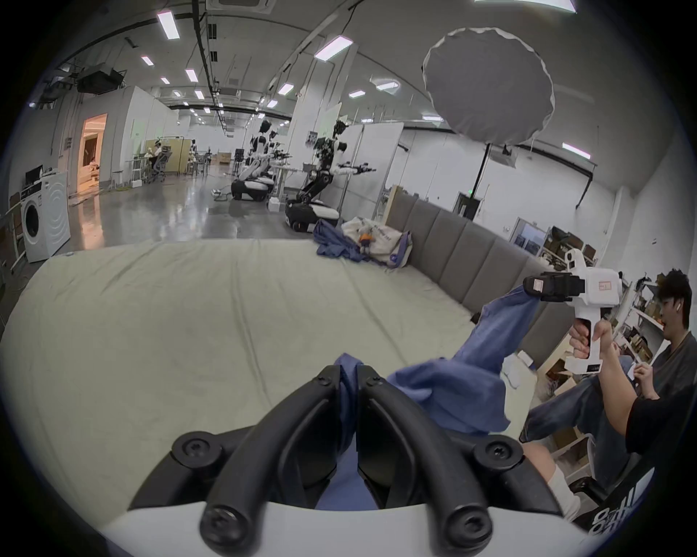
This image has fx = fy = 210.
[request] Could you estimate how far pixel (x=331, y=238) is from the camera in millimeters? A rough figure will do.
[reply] Around 998 millimetres
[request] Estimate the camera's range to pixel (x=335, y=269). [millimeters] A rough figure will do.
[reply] Around 826 millimetres
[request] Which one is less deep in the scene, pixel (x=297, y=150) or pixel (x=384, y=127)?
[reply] Pixel (x=384, y=127)
